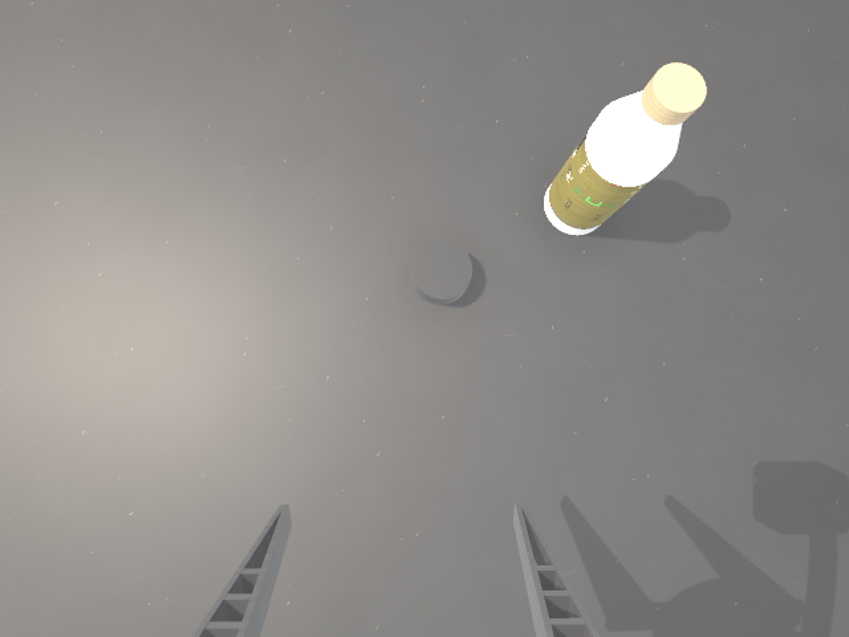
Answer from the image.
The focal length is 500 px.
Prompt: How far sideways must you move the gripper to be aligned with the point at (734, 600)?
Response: About 24.8cm to the right, I think.

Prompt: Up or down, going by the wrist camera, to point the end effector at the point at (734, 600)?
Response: Down, in the camera frame.

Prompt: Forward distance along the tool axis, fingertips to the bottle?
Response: 21.0cm along the approach axis.

